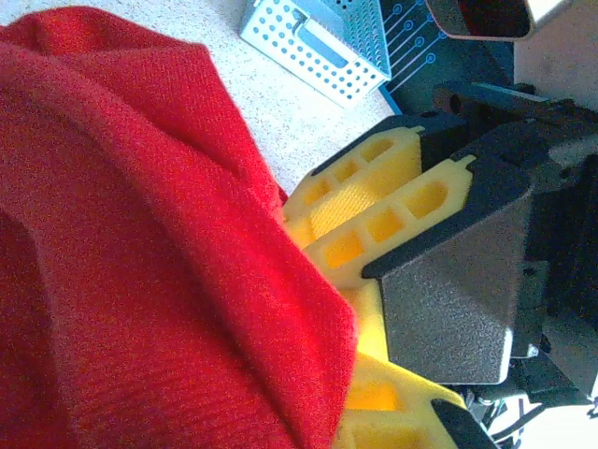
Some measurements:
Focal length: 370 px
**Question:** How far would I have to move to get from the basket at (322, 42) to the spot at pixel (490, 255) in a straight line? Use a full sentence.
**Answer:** The actual distance between the basket at (322, 42) and the spot at pixel (490, 255) is close to 453 mm.

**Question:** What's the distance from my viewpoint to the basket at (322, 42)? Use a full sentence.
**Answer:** Relative to the camera, the basket at (322, 42) sits at a depth of 459 mm.

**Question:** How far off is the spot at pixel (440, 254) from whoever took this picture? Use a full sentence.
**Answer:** The camera is separated from the spot at pixel (440, 254) by 71 mm.

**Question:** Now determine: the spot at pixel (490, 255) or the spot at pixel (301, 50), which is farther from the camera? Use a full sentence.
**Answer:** For the spot at pixel (490, 255) versus the spot at pixel (301, 50), the deeper object is the spot at pixel (301, 50).

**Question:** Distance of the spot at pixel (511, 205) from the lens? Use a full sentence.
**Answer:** The range from the camera to the spot at pixel (511, 205) is 70 mm.

